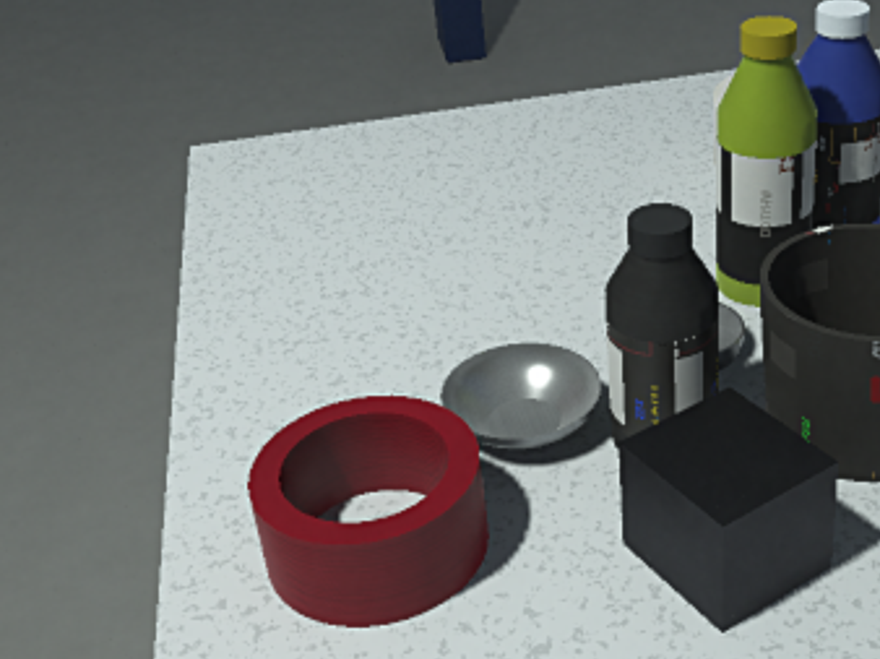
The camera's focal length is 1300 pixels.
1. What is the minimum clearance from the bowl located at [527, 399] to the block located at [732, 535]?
Approximately 6.2cm.
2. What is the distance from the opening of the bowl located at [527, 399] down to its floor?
Approximately 2.1cm.
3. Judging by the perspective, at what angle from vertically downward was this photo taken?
Approximately 57°.
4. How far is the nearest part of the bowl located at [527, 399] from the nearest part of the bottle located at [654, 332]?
Approximately 0.5cm.
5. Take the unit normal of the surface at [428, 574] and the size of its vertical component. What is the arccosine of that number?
Approximately 90°.
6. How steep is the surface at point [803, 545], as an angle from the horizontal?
Approximately 90°.
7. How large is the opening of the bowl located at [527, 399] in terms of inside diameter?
Approximately 8.0cm.
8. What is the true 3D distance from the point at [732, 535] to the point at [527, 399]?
Approximately 19.4cm.
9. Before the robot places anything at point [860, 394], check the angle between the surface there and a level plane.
Approximately 86°.
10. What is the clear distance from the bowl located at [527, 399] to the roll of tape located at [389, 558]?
Approximately 1.5cm.
